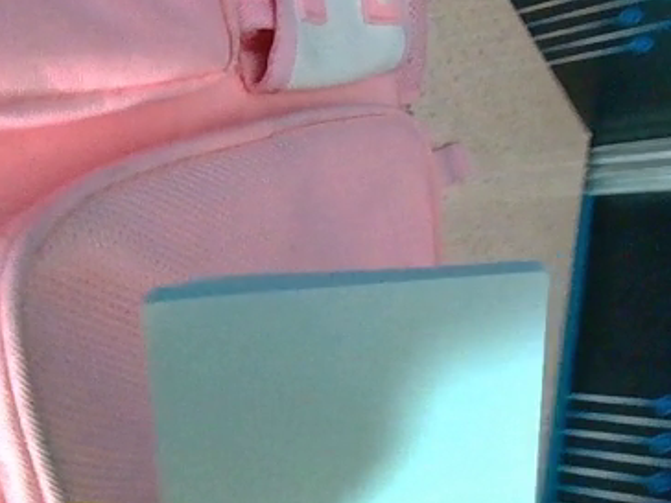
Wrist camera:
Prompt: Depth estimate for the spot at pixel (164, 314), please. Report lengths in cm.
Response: Estimated at 8.3 cm.

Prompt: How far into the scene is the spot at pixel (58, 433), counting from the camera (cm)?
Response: Looks like 14.9 cm.

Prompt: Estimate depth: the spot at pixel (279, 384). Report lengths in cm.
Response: About 8.8 cm.

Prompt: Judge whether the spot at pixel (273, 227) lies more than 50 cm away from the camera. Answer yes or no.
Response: No

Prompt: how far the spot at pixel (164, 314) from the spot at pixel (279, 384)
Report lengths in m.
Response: Somewhere around 0.016 m.

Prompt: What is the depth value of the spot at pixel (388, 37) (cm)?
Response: I'd estimate 30.1 cm.

